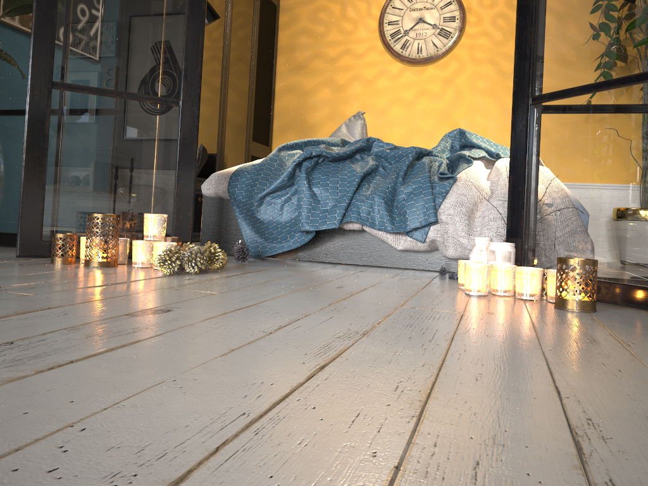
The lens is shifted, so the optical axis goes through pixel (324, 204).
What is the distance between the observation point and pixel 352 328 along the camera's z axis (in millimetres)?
1103

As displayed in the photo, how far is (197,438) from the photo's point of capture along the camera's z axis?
528 mm

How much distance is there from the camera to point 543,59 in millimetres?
1902

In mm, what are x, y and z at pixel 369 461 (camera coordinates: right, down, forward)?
(40, 227, 496)

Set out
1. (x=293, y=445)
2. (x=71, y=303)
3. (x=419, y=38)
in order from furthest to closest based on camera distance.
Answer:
(x=419, y=38), (x=71, y=303), (x=293, y=445)

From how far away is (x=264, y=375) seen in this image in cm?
75

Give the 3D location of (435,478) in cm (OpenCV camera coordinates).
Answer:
(9, 23, 47)

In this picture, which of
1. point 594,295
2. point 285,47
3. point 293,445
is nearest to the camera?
point 293,445

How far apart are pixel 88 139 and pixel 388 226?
1276 millimetres

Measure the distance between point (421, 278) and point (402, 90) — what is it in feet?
9.51

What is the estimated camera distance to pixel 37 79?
207cm

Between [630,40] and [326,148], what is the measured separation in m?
1.42

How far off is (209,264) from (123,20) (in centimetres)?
105

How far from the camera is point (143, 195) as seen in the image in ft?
7.40

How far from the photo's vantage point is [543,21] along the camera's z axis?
75.2 inches

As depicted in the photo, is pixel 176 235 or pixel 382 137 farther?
pixel 382 137

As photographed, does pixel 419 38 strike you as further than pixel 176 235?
Yes

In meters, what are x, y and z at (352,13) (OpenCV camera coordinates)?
(0.26, -1.69, 4.96)

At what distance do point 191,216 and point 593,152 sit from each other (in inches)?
60.2

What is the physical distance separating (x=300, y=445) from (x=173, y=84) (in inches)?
79.6

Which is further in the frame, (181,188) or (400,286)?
(181,188)

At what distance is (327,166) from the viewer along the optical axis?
2.73 m

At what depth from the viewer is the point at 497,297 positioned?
174 centimetres
